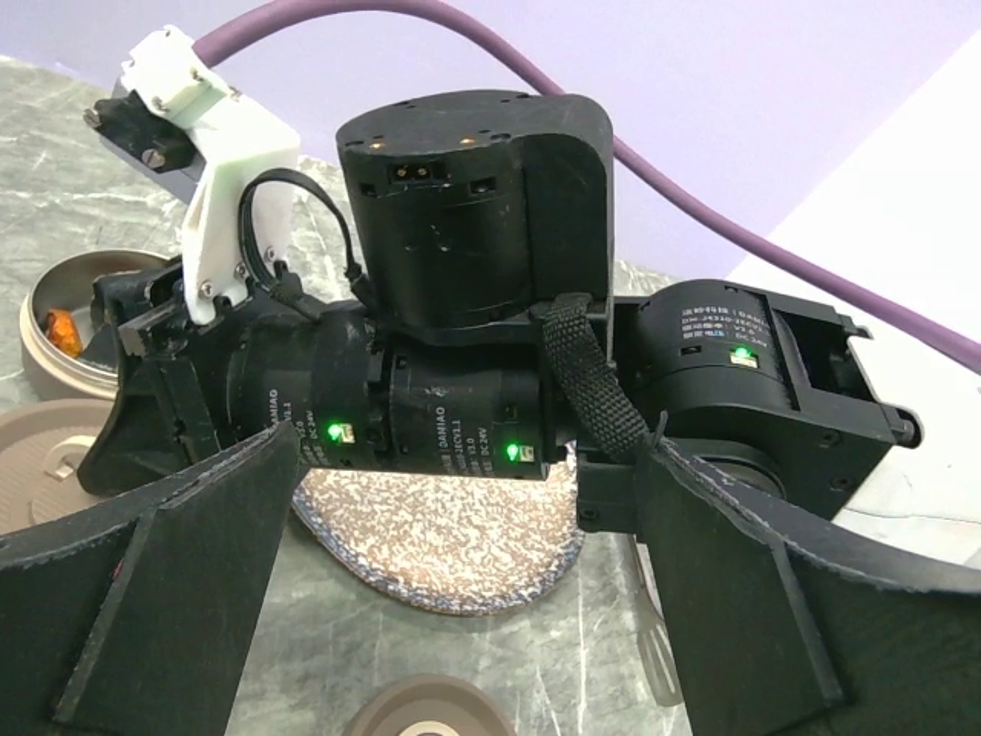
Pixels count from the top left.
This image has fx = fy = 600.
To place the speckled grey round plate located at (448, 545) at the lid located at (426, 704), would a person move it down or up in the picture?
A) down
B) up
A
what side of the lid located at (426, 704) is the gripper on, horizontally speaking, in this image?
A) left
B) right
B
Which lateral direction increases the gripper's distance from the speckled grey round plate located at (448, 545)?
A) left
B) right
B
